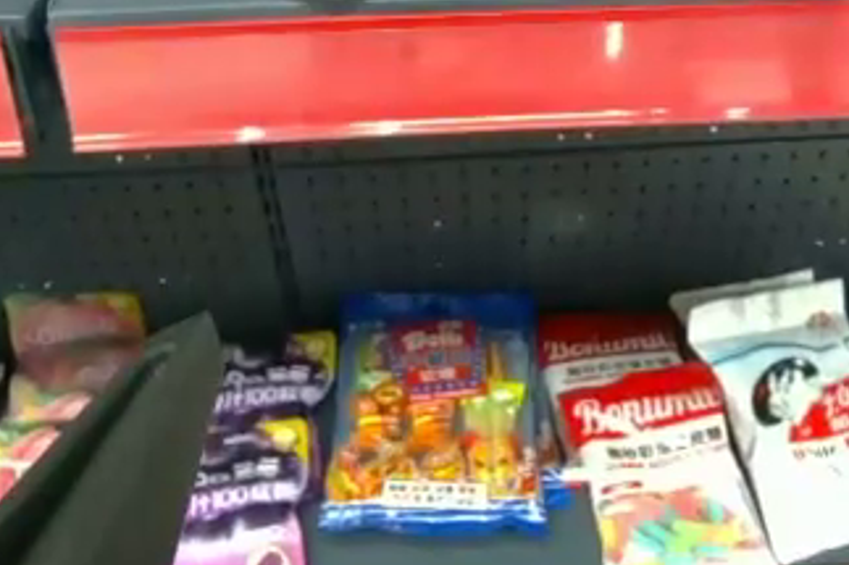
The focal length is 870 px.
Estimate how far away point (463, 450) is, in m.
0.652
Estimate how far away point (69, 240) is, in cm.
71.4
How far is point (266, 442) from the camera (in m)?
0.678
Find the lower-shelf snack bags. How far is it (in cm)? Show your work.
Position in the image: (442, 413)
Edges: (337, 412), (537, 412)
Span in pixels = 537 - 337 = 200 px
Real span ≈ 15.5 cm
Distance from the camera = focal length × real span / span in pixels = 870 × 15.5 / 200 = 67.4 cm
